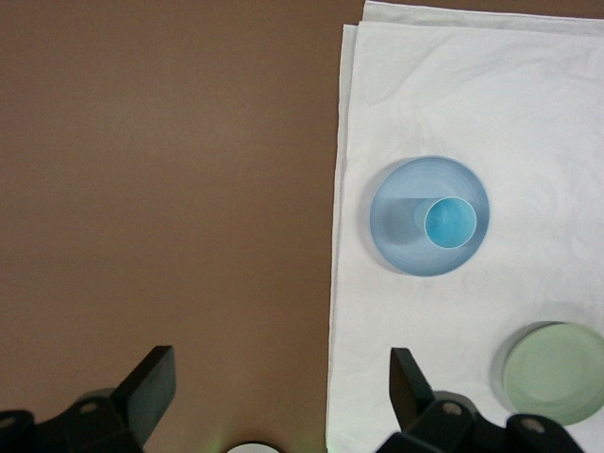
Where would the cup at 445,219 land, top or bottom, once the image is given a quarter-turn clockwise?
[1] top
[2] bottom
[2] bottom

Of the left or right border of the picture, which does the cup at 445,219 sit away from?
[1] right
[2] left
[2] left

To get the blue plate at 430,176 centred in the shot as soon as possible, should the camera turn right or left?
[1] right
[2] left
[1] right

